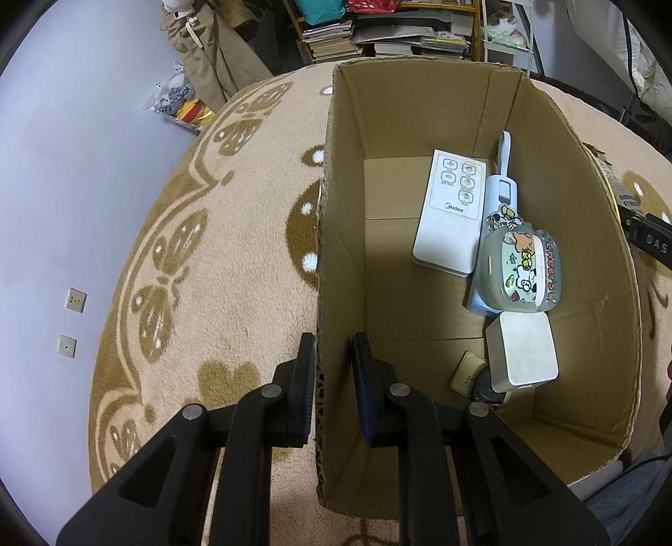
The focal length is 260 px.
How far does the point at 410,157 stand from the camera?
22.0 cm

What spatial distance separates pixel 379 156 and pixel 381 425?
22.5cm

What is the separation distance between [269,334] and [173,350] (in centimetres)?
12.3

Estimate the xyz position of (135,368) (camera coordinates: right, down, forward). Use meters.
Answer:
(-0.248, 0.119, 0.240)

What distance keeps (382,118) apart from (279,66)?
1.072 meters

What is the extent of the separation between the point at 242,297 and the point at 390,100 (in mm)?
205

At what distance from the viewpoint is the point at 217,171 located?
12.34 inches

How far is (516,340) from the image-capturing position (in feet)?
0.414

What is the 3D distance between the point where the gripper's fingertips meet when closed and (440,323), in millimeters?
87

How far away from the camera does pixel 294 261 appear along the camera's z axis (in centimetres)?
21.8

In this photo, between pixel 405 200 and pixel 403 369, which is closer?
pixel 403 369

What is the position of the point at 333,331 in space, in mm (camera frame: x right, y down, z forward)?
(1, 22, 98)

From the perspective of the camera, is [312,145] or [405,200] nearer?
[405,200]

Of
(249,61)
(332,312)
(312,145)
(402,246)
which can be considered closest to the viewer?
(332,312)

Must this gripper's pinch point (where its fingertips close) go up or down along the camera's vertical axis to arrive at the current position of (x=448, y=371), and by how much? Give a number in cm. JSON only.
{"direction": "down", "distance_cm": 3.3}

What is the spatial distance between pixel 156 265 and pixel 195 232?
0.264 ft

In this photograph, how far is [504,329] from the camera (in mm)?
132

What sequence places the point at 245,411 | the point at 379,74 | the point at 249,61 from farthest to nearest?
1. the point at 249,61
2. the point at 379,74
3. the point at 245,411

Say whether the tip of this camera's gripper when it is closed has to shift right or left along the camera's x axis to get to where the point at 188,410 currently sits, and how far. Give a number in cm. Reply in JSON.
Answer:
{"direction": "left", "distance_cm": 4.4}

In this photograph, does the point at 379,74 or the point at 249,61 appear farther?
the point at 249,61

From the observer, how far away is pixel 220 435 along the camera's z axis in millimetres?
62

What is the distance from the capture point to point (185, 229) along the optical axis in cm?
29.0

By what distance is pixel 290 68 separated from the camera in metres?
0.869

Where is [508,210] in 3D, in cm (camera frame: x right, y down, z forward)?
(13.1, -4.8, 15.5)

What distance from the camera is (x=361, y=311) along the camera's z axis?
17.0 centimetres

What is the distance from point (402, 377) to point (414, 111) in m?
0.200

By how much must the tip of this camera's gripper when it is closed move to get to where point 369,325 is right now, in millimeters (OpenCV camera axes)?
(27, 2, 54)
